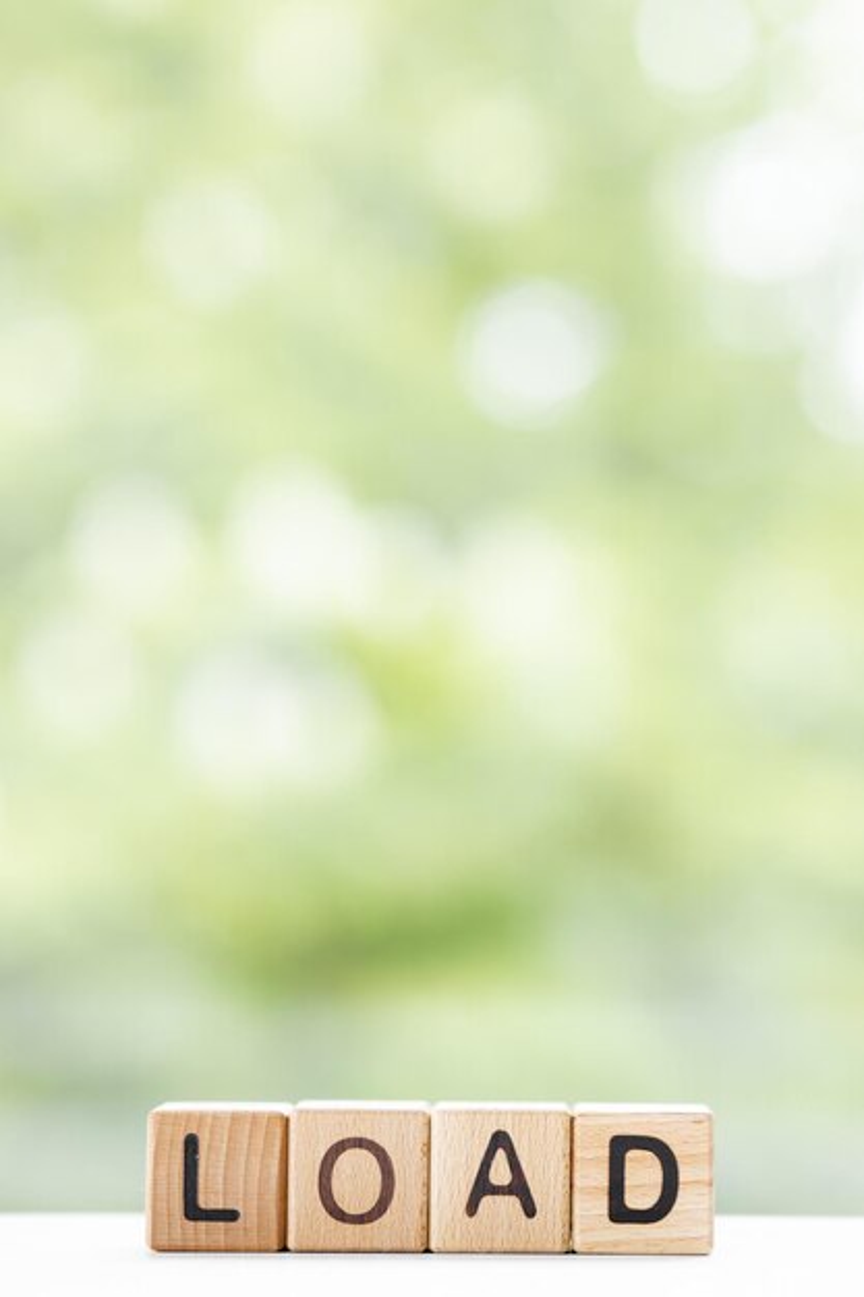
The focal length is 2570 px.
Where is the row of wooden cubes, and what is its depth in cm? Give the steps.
Pixel: (429, 1177)
Endpoints: (148, 1177), (711, 1177)
Size in pixels = 711 - 148 = 563 px
Real size ≈ 12.0 cm
Depth = focal length · real size / size in pixels = 2570 · 12.0 / 563 = 54.8 cm
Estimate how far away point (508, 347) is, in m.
0.65
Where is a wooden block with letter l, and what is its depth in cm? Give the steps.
Pixel: (216, 1177)
Endpoints: (199, 1250), (235, 1105)
Size in pixels = √((235 - 199)² + (1250 - 1105)²) = 149 px
Real size ≈ 3.2 cm
Depth = focal length · real size / size in pixels = 2570 · 3.2 / 149 = 55.2 cm
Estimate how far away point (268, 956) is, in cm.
62.6
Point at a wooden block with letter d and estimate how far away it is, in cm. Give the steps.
Pixel: (643, 1179)
Endpoints: (626, 1105), (657, 1252)
Size in pixels = √((657 - 626)² + (1252 - 1105)²) = 150 px
Real size ≈ 3.2 cm
Depth = focal length · real size / size in pixels = 2570 · 3.2 / 150 = 54.8 cm
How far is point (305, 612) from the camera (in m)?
0.64
